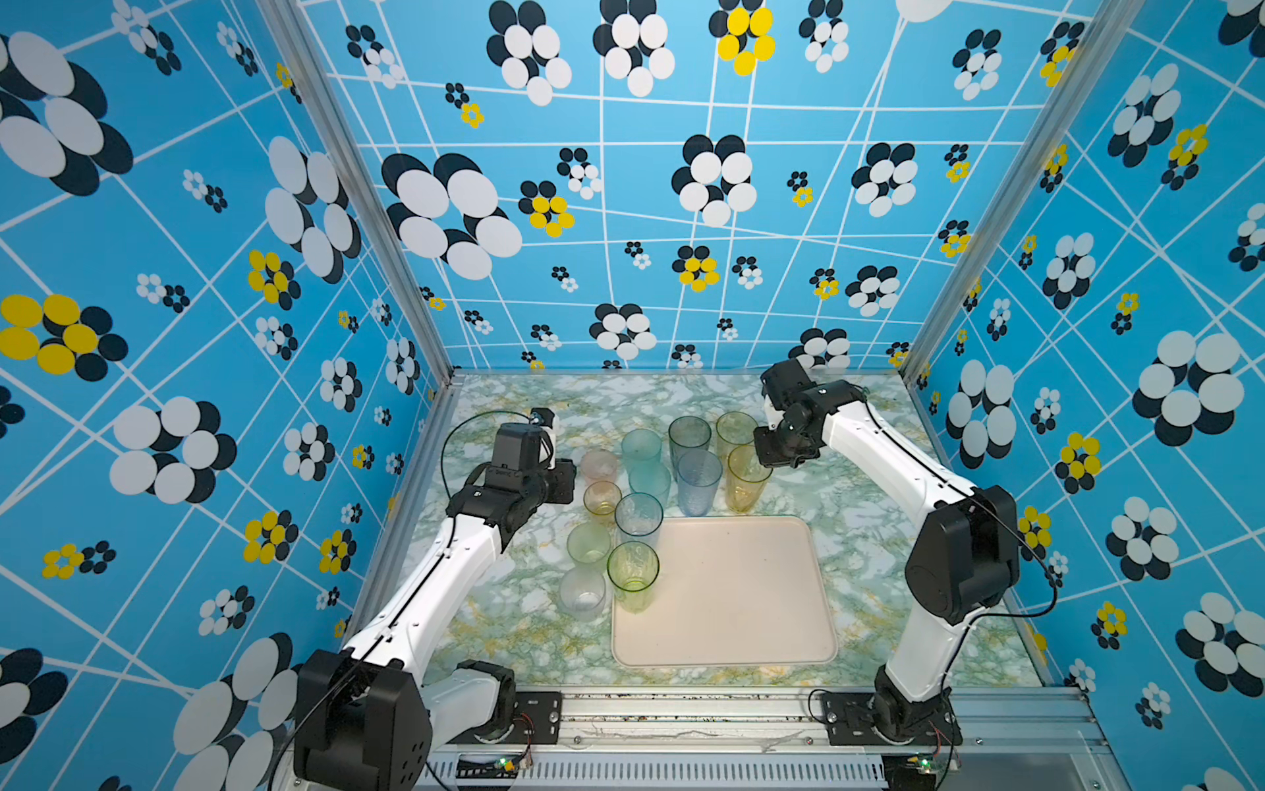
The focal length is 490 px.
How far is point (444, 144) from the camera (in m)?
0.855
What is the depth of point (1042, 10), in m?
0.710
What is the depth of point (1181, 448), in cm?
63.1
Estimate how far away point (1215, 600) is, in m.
0.596
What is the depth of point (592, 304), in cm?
111.0
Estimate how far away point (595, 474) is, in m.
1.011
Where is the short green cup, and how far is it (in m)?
(588, 542), 0.935 m
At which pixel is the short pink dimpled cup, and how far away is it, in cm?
(597, 465), 101.4 cm
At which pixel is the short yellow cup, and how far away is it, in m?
(601, 498), 0.973 m
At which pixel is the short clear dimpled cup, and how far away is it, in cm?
(582, 593), 87.6 cm
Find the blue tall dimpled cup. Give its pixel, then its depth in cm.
(697, 468), 94.5 cm
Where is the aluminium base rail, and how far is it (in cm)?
(724, 741), 74.2 cm
